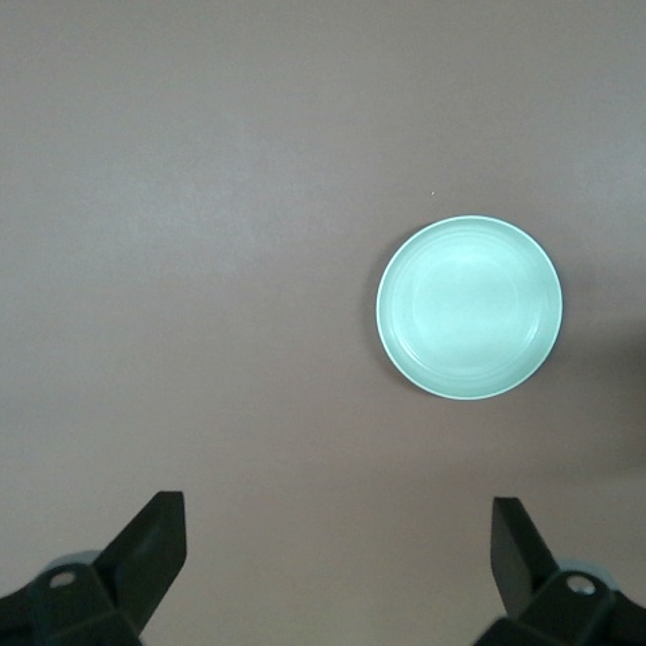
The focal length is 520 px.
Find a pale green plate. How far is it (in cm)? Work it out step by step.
Location: (470, 292)
Opposite edges: (377, 307), (561, 307)
Size in the image = 561 − 377 = 184 px
True size ≈ 18.4 cm
Distance = focal length × true size / size in the image = 520 × 18.4 / 184 = 52.0 cm
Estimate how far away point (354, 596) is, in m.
0.58
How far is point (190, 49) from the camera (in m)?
0.52
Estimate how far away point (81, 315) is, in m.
0.56
